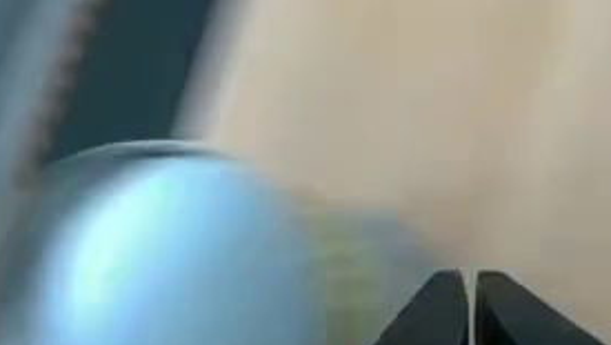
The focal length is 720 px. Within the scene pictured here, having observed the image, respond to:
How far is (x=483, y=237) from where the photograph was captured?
20.0 cm

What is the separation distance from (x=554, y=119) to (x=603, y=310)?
0.181ft

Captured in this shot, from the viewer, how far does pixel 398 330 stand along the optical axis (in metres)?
0.082

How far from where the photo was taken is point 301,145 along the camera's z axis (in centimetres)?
22.5

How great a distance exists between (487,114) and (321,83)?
53 mm

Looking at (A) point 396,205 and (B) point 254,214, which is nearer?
(B) point 254,214

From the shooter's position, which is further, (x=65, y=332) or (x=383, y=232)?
(x=383, y=232)

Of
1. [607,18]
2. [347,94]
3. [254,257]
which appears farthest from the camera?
[347,94]

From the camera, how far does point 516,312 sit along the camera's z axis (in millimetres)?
86

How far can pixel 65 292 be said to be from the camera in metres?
0.127

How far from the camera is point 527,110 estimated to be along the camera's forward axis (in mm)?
202

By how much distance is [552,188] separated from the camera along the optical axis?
195 millimetres

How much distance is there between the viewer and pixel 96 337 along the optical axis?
0.406 feet

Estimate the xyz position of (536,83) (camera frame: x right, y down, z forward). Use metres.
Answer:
(0.067, -0.026, 0.202)

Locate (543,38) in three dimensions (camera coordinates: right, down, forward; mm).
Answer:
(70, -39, 204)

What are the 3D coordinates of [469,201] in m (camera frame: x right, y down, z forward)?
(0.048, 0.008, 0.203)

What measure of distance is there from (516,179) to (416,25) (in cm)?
5.7

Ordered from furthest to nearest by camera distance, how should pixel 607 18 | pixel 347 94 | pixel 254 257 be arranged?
pixel 347 94 > pixel 607 18 > pixel 254 257

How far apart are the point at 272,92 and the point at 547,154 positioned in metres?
0.088

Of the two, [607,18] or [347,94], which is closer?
[607,18]

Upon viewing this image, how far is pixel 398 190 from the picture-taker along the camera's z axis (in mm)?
212
